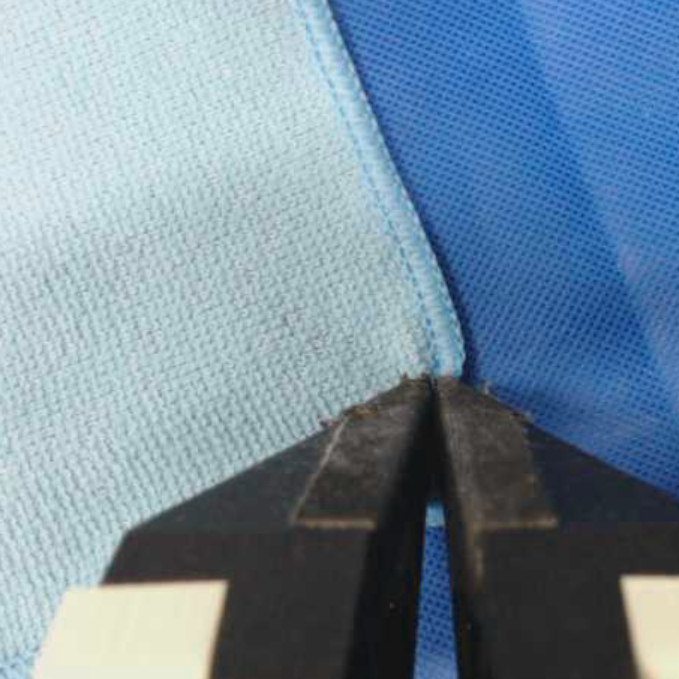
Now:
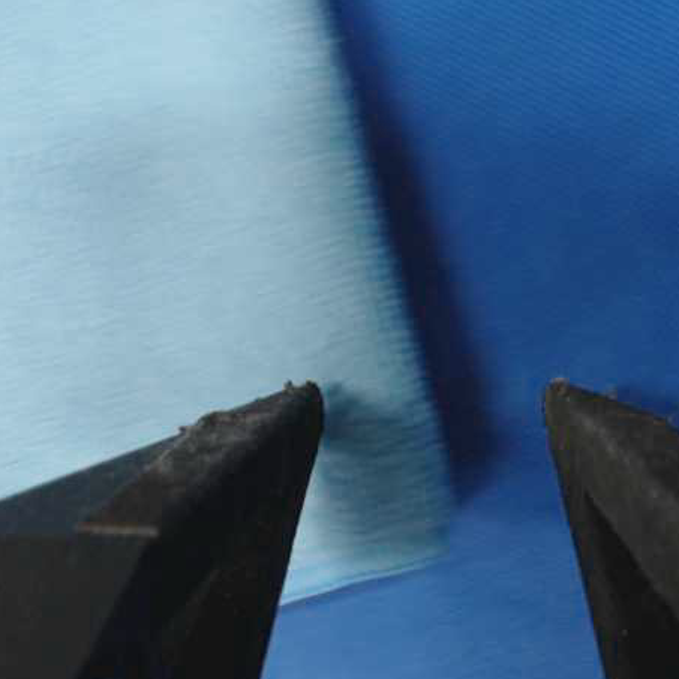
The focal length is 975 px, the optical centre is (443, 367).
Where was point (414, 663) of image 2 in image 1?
out of view
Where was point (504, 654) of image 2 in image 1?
out of view
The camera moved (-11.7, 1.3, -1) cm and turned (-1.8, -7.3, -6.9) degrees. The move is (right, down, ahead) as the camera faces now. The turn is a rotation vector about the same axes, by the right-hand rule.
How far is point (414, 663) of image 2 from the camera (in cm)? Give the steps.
Same point in image 1: out of view, so can't triangulate
Depth by eye ≈ 17.6 cm
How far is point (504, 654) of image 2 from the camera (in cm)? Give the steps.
Same point in image 1: out of view, so can't triangulate
Depth by eye ≈ 17.4 cm
